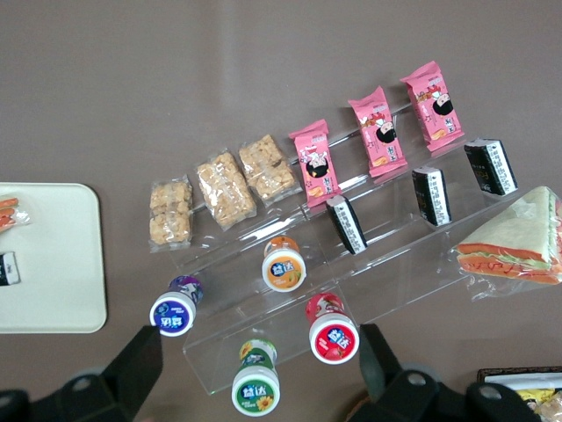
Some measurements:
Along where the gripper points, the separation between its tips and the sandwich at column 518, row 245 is 21.7 cm.
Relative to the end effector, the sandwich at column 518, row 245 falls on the right.
